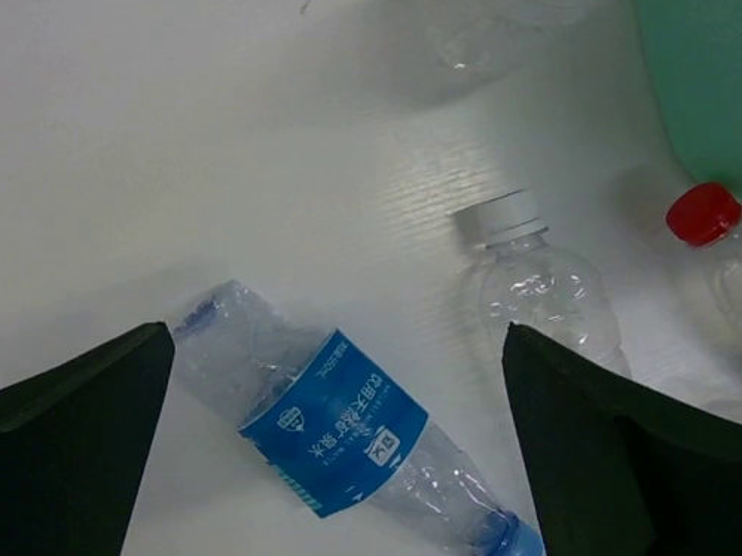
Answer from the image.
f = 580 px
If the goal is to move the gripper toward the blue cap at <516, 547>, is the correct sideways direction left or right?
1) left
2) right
2)
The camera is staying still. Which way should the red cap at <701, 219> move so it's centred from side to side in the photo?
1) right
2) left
2)
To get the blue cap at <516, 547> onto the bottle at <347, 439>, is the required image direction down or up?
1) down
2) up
2)
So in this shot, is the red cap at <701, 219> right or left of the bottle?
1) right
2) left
1)
